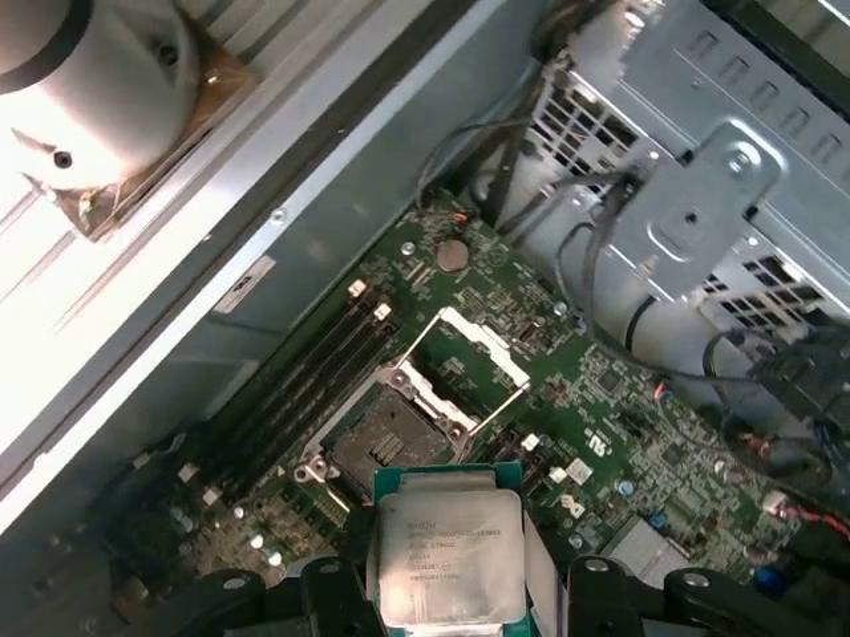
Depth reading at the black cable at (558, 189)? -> 0.344 m
